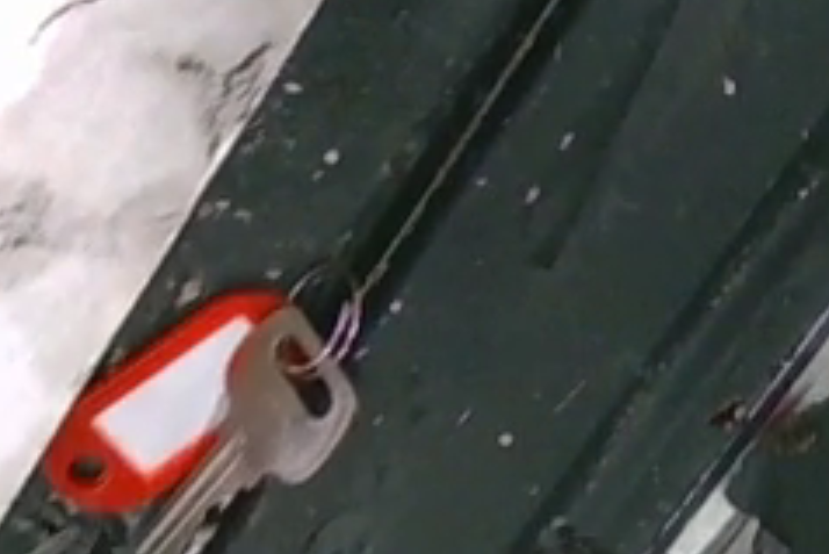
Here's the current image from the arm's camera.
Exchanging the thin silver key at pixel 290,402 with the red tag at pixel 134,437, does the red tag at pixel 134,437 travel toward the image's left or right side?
right
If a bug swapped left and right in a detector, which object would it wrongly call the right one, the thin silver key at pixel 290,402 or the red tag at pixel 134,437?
the red tag
